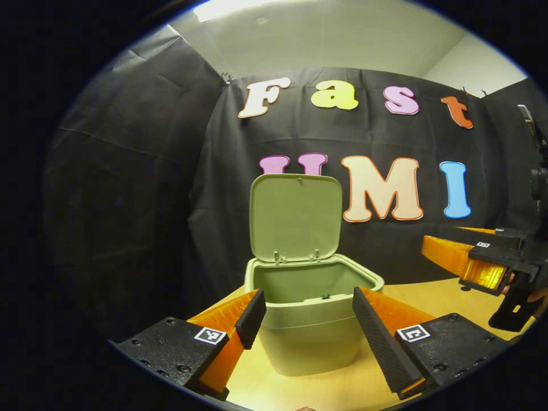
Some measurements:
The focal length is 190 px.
the garbage bin located at x=310, y=336 further from lens than point x=377, y=151
A. Yes
B. No
B. No
Depth estimate for point x=283, y=189, please.
A. 0.649 meters
B. 0.355 meters
C. 0.106 meters
D. 0.194 meters
B. 0.355 meters
dist point x=282, y=202 to the garbage bin located at x=310, y=336?
A. 0.148 meters
B. 0.278 meters
B. 0.278 meters
Need the closer of point x=447, y=172 and point x=282, y=202 to the camera.
A. point x=282, y=202
B. point x=447, y=172
A. point x=282, y=202
Would you say point x=325, y=220 or point x=445, y=190 is farther from the camera?
A. point x=325, y=220
B. point x=445, y=190
B. point x=445, y=190
